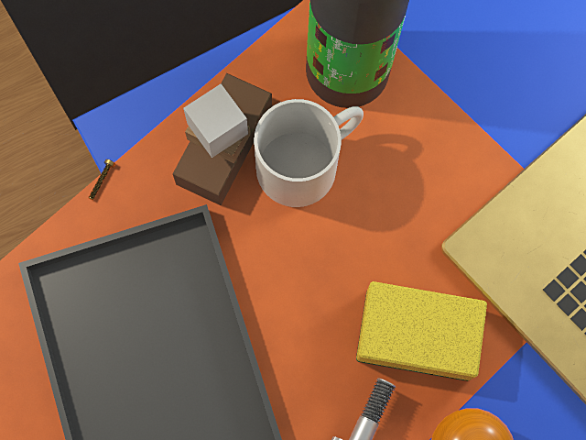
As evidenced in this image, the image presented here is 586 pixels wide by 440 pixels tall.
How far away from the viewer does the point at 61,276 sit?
3.230 feet

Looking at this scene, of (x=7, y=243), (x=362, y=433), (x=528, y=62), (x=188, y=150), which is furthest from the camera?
(x=7, y=243)

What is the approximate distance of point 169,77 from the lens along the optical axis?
1044 mm

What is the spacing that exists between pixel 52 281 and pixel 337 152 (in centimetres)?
30.8

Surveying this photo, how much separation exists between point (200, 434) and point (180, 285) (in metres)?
0.14

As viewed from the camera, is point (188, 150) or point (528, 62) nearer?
point (188, 150)

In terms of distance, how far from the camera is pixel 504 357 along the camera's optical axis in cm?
97.2

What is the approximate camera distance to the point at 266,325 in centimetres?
97.8

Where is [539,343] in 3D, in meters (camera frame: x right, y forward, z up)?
(0.238, 0.965, -0.119)

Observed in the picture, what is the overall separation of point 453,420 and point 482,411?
0.03 meters

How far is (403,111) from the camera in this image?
3.401 ft

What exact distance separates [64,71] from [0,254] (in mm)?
344

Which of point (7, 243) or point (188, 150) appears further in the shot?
point (7, 243)

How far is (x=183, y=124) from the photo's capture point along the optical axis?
1030 mm

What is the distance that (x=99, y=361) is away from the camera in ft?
3.16

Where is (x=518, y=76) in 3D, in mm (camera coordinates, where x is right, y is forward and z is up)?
(237, 1049, 150)

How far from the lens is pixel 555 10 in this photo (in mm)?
1069
